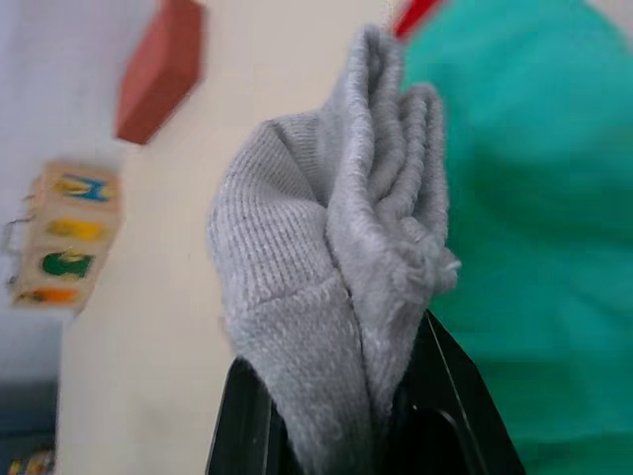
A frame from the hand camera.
Seen from the camera, the spot at pixel (285,171) lies at a depth of 9 cm.
As far as I can tell, the spot at pixel (312,410) is 5 cm from the camera.
From where the picture was taken, the spot at pixel (441,223) is about 8 cm away.
Seen from the camera, the spot at pixel (379,142) lies at a depth of 8 cm.
In camera coordinates, the spot at pixel (238,252) has a depth of 6 cm.
Along the camera's viewing axis, the spot at pixel (214,216) is 7 cm out.
Measured from the camera, the spot at pixel (252,139) is 9 cm away.
The spot at pixel (441,223) and the spot at pixel (379,142) sit about 2 cm from each other.
